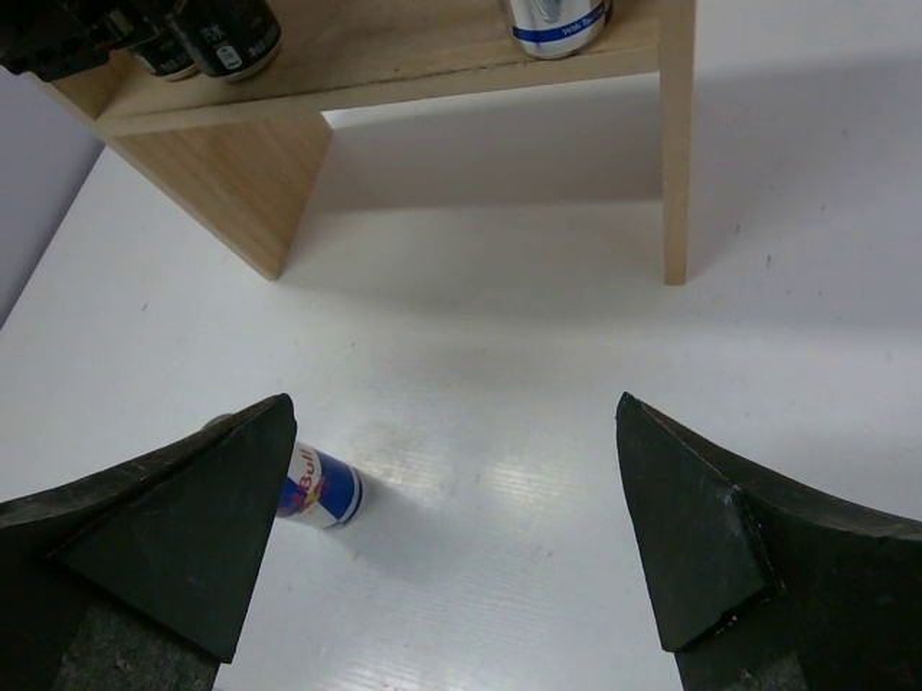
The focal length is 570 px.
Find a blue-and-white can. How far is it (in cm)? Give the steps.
Position in the image: (552, 29)
Edges: (510, 29), (601, 29)
Apparent size = 601 − 510 = 91 px
True size ≈ 4.2 cm
Depth = focal length × true size ÷ apparent size = 570 × 4.2 ÷ 91 = 26.3 cm
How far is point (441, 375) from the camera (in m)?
0.463
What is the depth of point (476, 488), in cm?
41.4
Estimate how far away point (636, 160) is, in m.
0.492
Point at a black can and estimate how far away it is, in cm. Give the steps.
Position in the image: (232, 36)
Edges: (180, 40), (280, 40)
Apparent size = 280 − 180 = 100 px
True size ≈ 5.4 cm
Depth = focal length × true size ÷ apparent size = 570 × 5.4 ÷ 100 = 30.8 cm
